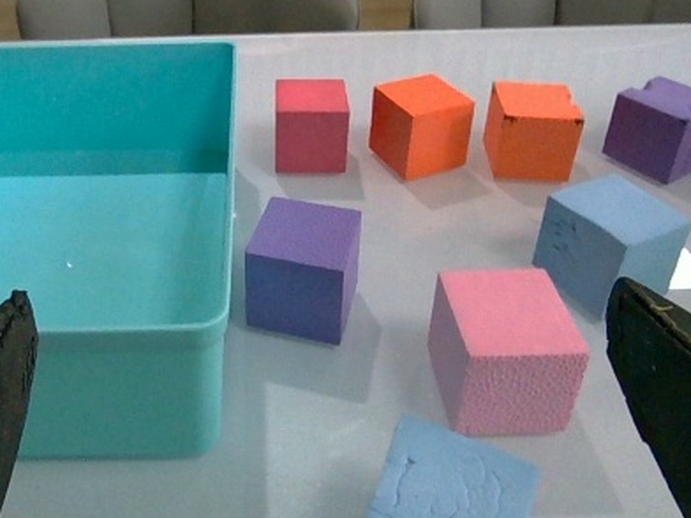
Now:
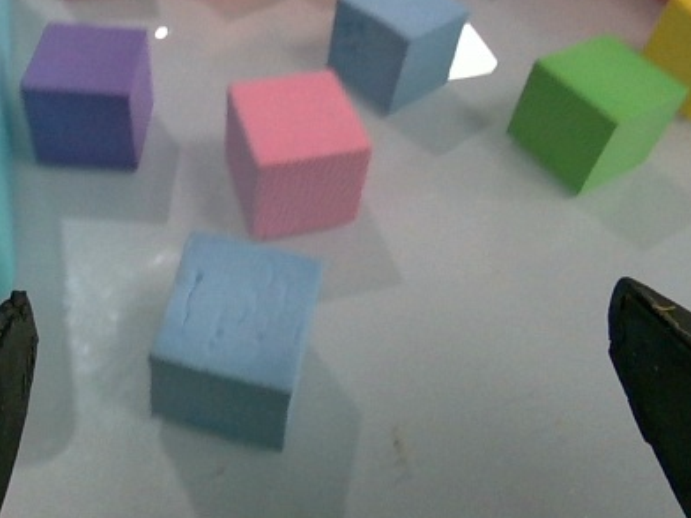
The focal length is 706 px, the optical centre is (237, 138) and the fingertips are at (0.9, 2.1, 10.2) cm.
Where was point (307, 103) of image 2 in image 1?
[520, 298]
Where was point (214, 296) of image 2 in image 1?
[425, 485]
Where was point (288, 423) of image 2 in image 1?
out of view
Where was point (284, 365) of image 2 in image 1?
out of view
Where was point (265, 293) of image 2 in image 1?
[478, 491]
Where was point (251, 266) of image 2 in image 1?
[463, 460]
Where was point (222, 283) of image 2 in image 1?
[433, 472]
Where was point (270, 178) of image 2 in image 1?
[480, 371]
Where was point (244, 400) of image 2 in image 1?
out of view
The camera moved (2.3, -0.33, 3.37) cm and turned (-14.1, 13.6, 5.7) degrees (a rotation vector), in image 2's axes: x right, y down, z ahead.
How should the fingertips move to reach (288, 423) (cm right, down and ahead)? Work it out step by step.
Match in image 1: out of view, so can't triangulate
Depth by eye ≈ 27.6 cm
Right of the camera = (x - centre x) * depth / focal length = (288 - 237) * 27.6 / 706 = 2.0 cm
Down from the camera = (y - centre y) * depth / focal length = (423 - 138) * 27.6 / 706 = 11.1 cm
Offset = (right, down, depth) - fingertips = (2.0, 11.1, 27.6) - (0.9, 2.1, 10.2) = (1.1, 9.0, 17.4) cm
Is that point where the fingertips would close? no
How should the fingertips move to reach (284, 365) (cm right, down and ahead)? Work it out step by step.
Match in image 1: out of view, so can't triangulate
Depth by eye ≈ 26.1 cm
Right of the camera = (x - centre x) * depth / focal length = (284 - 237) * 26.1 / 706 = 1.7 cm
Down from the camera = (y - centre y) * depth / focal length = (365 - 138) * 26.1 / 706 = 8.4 cm
Offset = (right, down, depth) - fingertips = (1.7, 8.4, 26.1) - (0.9, 2.1, 10.2) = (0.8, 6.3, 15.9) cm
Is that point where the fingertips would close? no
